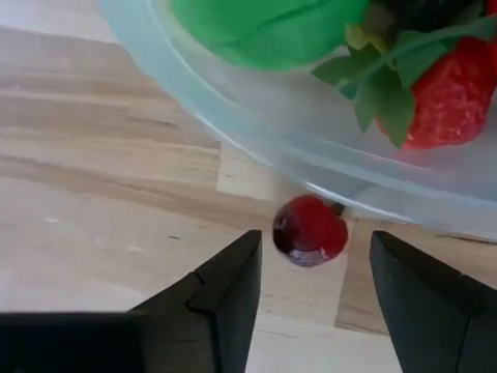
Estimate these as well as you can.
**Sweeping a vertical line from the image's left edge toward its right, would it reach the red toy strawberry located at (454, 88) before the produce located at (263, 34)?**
no

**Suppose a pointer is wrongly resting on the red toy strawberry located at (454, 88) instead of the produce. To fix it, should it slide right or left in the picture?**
left

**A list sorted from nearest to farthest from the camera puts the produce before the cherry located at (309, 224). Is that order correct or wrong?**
correct

